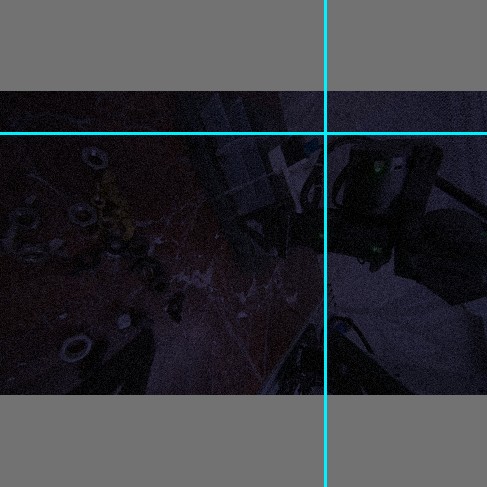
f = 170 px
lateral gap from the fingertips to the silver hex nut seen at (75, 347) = Left 174 millimeters.
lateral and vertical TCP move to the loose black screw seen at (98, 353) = Left 155 millimeters / down 96 millimeters.
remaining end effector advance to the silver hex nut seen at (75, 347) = 55 millimeters.
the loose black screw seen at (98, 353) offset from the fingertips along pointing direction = 56 millimeters.
